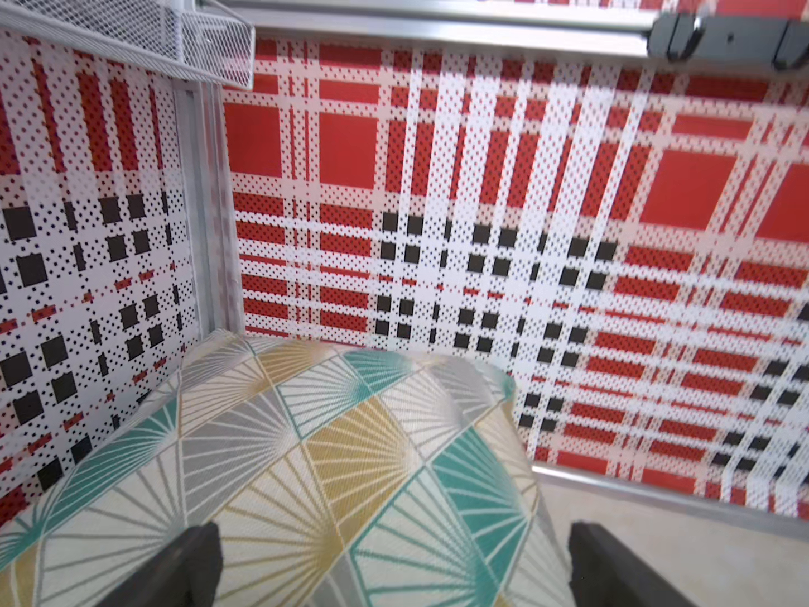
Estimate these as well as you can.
1. Relative to the gripper, how far over to the left or right is the patterned cushion @ [350, 459]? Report lengths in cm.
Left by 2.6 centimeters.
2. What's the approach distance from the fingertips to the patterned cushion @ [350, 459]? Report lengths in cm.
Around 11.6 centimeters.
